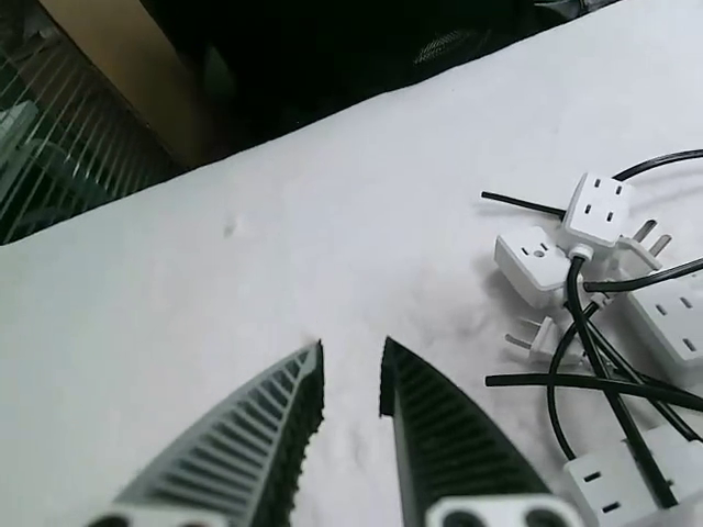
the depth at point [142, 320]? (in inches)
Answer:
13.3 inches
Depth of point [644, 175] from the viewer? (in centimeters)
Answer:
28.5 centimeters
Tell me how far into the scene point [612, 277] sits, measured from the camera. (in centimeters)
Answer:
25.0 centimeters
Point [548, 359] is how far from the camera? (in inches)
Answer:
9.4 inches
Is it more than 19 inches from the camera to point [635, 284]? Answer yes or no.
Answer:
no
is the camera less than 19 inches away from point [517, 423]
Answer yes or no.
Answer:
yes
